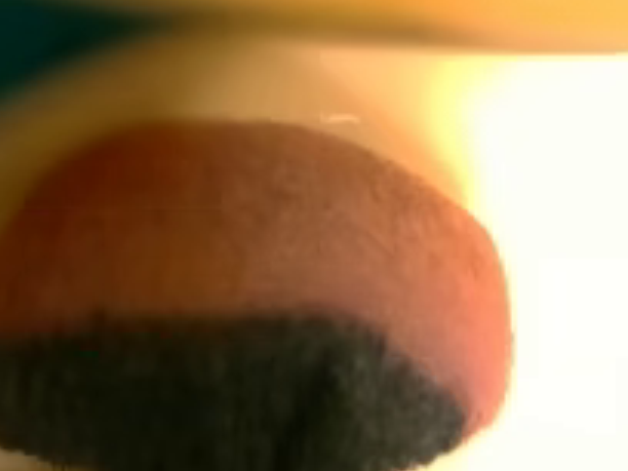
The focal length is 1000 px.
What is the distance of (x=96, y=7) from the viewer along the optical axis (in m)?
0.088

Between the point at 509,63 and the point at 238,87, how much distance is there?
1.09 inches

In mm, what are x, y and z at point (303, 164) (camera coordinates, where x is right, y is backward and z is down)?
(-1, -98, -7)

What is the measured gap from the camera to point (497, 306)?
111 millimetres

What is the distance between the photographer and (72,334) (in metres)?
0.088

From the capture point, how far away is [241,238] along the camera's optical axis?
3.63 inches

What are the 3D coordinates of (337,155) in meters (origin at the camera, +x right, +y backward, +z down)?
(0.002, -0.100, -0.008)

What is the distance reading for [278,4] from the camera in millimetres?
93

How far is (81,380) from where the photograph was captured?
0.087m

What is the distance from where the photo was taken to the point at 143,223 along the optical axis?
0.299 ft

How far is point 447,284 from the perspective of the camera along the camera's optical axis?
104 mm

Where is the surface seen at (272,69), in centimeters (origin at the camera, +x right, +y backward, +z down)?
(-0.4, -9.6, -1.6)

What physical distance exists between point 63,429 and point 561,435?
61 mm

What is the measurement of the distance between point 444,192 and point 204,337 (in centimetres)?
3.3

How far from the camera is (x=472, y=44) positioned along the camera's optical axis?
100 millimetres
